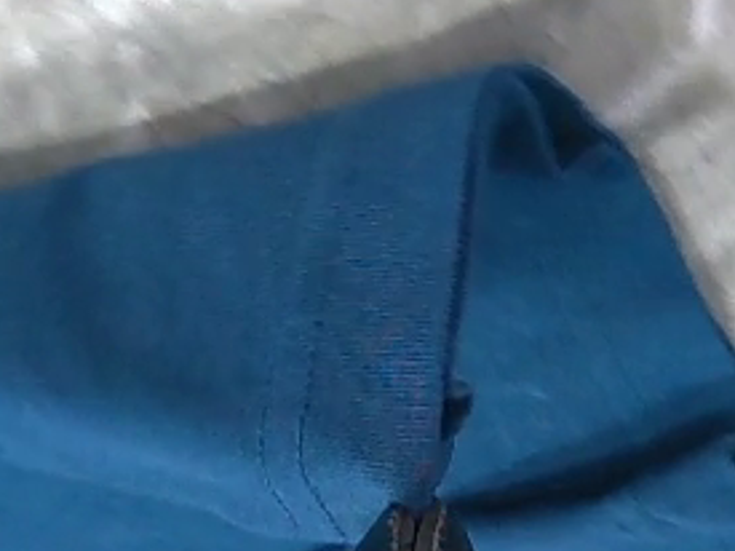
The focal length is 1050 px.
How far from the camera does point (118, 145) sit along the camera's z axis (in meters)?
0.209

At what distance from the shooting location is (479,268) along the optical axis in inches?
7.50

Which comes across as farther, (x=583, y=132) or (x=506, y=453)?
(x=506, y=453)

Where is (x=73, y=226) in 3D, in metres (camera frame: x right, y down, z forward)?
(-0.056, -0.009, 0.211)

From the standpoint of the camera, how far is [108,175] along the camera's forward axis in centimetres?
21.0

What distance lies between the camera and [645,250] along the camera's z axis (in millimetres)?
182

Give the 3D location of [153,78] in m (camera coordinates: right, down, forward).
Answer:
(-0.038, -0.035, 0.198)

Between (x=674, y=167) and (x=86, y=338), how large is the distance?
0.113 m

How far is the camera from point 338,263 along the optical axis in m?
0.168

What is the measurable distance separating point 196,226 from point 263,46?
33 millimetres

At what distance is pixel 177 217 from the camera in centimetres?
19.7

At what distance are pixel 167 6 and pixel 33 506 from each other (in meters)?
0.157

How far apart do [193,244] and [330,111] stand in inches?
1.33

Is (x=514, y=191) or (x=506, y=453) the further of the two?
(x=506, y=453)

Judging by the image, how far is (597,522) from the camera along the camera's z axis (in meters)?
0.207

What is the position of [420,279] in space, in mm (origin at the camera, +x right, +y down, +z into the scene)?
(8, 1, 159)

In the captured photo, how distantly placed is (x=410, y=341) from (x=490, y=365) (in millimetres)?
52

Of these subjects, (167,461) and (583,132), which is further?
(167,461)

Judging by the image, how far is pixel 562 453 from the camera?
207 millimetres

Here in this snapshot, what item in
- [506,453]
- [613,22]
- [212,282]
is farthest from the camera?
[506,453]

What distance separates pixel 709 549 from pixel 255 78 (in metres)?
0.129

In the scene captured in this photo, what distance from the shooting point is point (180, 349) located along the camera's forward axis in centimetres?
19.0

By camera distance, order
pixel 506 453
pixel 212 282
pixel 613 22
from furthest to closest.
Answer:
pixel 506 453, pixel 212 282, pixel 613 22
